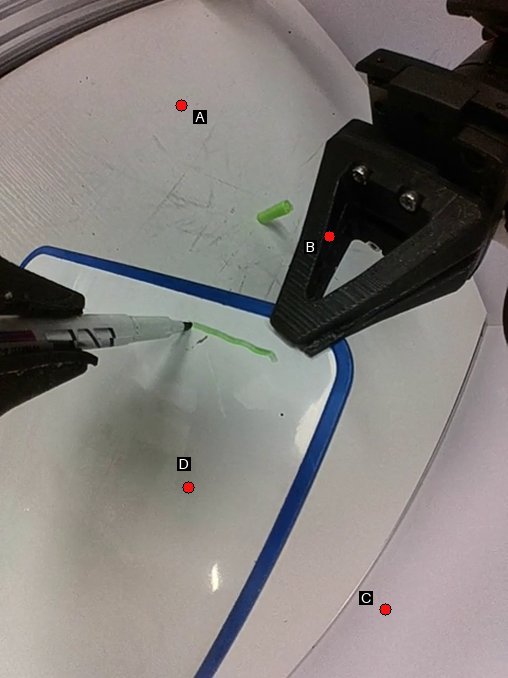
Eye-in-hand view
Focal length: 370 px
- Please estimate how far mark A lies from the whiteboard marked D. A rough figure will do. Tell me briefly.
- ~317mm
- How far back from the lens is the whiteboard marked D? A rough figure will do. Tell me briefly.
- Somewhere near 115mm.
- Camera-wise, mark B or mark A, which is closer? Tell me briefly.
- It looks like mark B is nearer.
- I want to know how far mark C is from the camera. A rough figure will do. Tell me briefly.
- About 401mm.
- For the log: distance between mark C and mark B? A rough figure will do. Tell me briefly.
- ~546mm
